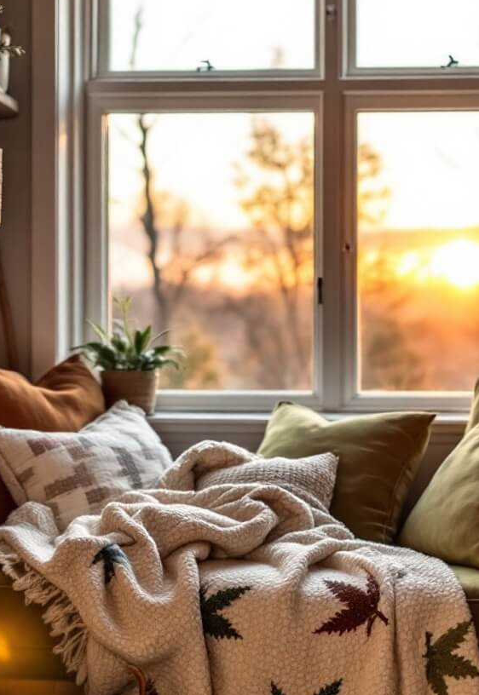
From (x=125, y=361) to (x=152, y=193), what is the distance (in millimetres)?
591

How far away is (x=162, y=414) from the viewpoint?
167 inches

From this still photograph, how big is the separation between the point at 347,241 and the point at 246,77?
1.94 feet

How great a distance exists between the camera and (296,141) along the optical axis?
172 inches

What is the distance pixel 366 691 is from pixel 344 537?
0.54 meters

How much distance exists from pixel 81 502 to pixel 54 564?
0.45m

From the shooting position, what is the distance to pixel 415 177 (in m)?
4.34

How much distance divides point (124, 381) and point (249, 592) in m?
1.27

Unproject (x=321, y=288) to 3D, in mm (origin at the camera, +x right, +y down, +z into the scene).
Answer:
(250, -180, 4315)

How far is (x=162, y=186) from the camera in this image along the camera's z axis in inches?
174

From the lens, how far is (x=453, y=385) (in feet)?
14.1

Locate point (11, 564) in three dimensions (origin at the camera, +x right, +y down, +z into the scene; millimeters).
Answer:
(-519, 493, 3204)

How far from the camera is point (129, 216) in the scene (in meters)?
4.42

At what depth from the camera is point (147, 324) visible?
4.40 meters

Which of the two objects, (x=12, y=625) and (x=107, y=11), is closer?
(x=12, y=625)

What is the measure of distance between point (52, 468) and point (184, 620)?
0.76 meters

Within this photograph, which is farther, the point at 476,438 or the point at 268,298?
the point at 268,298

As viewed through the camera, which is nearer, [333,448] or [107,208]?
[333,448]

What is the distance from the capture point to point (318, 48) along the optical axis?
14.3 feet

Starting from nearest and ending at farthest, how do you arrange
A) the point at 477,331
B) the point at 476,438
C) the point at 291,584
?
1. the point at 291,584
2. the point at 476,438
3. the point at 477,331

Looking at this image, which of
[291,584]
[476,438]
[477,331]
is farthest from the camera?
[477,331]

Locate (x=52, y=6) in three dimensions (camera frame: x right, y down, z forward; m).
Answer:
(-0.54, -0.99, 4.15)

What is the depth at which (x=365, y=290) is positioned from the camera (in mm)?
4338
